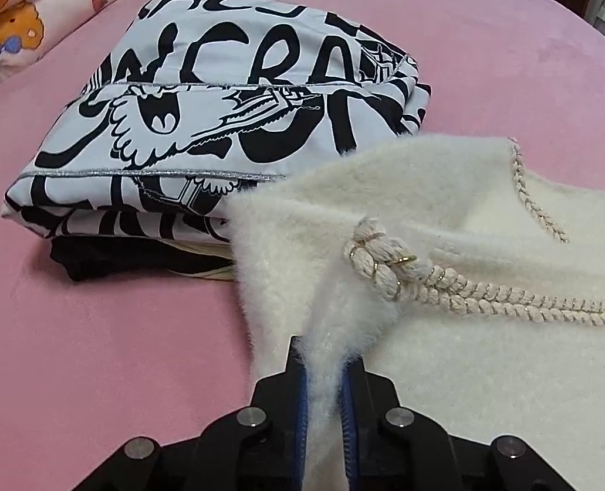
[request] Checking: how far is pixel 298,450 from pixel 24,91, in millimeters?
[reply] The vector from pixel 298,450 to pixel 24,91 has a length of 734 millimeters.
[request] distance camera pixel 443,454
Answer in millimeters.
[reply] The estimated depth of pixel 443,454 from the camera is 58 millimeters.
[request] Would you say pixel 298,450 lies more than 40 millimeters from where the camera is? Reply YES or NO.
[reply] YES
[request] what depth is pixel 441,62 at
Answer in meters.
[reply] Pixel 441,62 lies at roughly 0.437 meters from the camera.
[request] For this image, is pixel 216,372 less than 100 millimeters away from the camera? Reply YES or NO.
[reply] NO
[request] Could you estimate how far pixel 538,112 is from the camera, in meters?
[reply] Pixel 538,112 lies at roughly 0.368 meters from the camera.
